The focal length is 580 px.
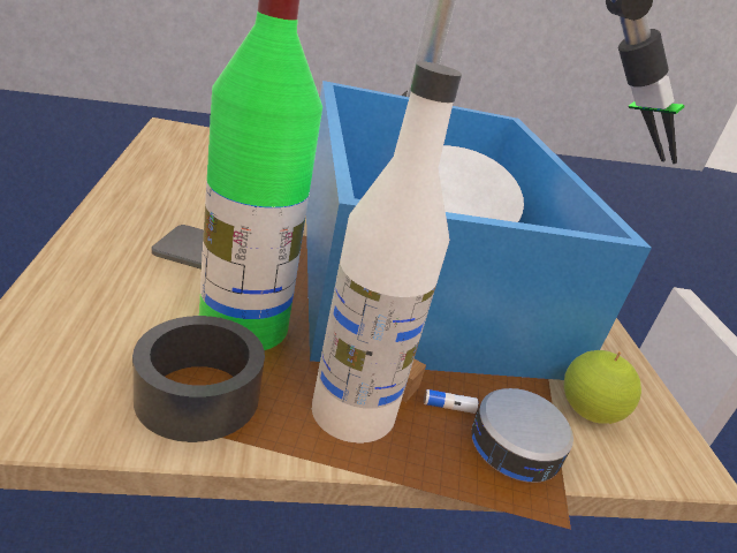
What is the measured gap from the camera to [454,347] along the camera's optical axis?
576 mm

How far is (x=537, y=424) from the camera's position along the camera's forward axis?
1.631ft

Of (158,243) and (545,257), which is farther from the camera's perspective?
(158,243)

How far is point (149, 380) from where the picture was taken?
1.443 feet

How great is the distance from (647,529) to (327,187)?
5.047 feet

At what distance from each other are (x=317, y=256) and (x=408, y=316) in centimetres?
20.8

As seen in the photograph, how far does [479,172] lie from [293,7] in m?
0.404

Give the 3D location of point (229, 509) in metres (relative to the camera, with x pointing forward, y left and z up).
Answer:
(1.423, 0.335, -0.564)

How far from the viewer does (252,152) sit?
0.455 metres

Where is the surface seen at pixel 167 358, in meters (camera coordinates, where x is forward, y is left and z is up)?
(0.506, 0.171, -0.070)

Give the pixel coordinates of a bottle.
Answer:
(259,176)

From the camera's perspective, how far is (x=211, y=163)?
0.481 metres

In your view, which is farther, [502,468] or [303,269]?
[303,269]

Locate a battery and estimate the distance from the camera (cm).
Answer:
(450, 401), 53.7 cm

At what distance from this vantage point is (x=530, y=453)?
1.534ft

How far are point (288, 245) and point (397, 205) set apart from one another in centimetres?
15.6

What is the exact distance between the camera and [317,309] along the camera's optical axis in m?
0.553

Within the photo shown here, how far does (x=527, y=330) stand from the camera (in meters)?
0.574

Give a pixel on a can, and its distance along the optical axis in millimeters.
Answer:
(522, 434), 483 millimeters

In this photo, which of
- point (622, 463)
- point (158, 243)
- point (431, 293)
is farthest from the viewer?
point (158, 243)
